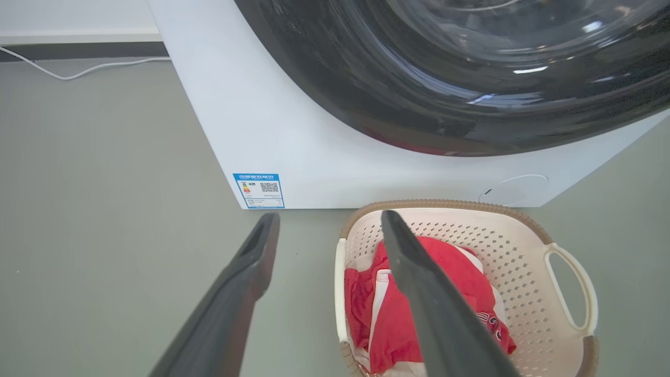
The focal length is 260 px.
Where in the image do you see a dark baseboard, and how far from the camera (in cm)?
(78, 51), 76.9 cm

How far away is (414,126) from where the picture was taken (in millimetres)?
264

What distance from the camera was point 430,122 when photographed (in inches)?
10.27

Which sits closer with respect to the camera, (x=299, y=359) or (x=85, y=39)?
(x=299, y=359)

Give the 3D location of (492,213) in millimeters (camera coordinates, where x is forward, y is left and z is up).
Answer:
(370, -235, -48)

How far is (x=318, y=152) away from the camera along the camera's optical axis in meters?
0.342

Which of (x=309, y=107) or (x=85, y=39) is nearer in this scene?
(x=309, y=107)

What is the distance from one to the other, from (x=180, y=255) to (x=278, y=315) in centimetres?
20.9

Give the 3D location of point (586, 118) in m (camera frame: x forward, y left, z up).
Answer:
(0.240, -0.251, 0.061)

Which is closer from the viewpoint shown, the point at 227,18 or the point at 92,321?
the point at 227,18

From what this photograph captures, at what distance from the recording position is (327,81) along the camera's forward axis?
0.224 m

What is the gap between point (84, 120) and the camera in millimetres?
625

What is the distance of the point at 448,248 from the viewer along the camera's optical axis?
1.344ft

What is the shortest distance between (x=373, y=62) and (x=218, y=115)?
0.601ft

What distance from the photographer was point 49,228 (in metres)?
0.464

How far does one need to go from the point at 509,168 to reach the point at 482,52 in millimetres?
219

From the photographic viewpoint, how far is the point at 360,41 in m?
0.204

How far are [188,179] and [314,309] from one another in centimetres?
37.1
